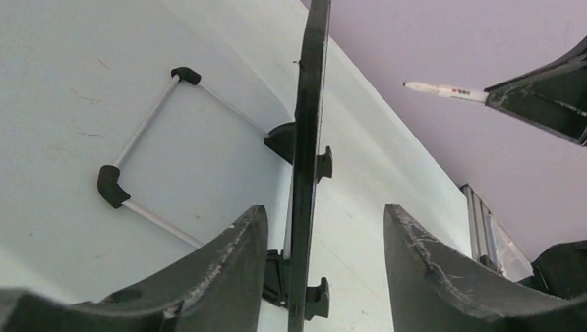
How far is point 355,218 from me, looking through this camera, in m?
0.443 meters.
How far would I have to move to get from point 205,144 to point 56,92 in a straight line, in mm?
That's roughly 108 millimeters.
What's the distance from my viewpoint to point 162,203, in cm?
28.0 centimeters from the camera.
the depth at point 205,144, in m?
Somewhere near 0.341 meters.
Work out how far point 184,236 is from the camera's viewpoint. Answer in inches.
Depth: 10.8 inches.
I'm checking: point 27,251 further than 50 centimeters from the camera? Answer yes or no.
no
